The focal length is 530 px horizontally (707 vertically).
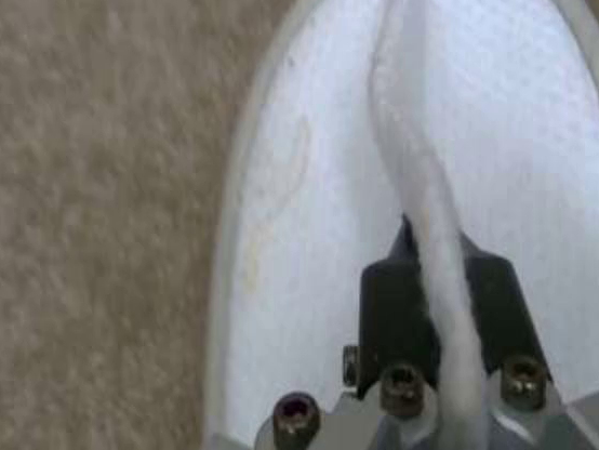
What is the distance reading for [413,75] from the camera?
0.498ft

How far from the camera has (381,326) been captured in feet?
0.350

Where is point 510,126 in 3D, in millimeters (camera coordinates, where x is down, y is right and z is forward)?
(-21, 59, 141)

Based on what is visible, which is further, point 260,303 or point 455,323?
point 260,303

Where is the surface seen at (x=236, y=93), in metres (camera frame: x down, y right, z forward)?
(-0.033, -0.020, 0.182)

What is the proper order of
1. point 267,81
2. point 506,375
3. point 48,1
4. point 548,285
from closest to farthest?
point 506,375
point 548,285
point 267,81
point 48,1

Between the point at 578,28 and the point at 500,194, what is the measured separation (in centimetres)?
4.3

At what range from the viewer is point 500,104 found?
0.143 m

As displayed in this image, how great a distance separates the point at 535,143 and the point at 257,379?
9.0 centimetres

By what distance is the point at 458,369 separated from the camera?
0.094 m

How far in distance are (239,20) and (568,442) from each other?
0.500 ft

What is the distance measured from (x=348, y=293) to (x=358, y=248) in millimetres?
10

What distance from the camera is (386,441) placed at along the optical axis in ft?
0.256

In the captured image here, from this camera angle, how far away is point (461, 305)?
4.10 inches

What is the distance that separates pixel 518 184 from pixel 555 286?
0.023m

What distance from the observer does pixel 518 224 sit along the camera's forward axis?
0.438 ft

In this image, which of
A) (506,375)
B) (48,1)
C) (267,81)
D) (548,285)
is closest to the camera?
(506,375)

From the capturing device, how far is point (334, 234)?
15.2 centimetres

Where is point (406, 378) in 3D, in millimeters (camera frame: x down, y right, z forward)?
(21, 19, 92)

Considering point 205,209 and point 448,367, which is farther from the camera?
point 205,209

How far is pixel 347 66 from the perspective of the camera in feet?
0.527

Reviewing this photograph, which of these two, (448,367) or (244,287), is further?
(244,287)

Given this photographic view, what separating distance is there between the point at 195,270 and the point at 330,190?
46 millimetres
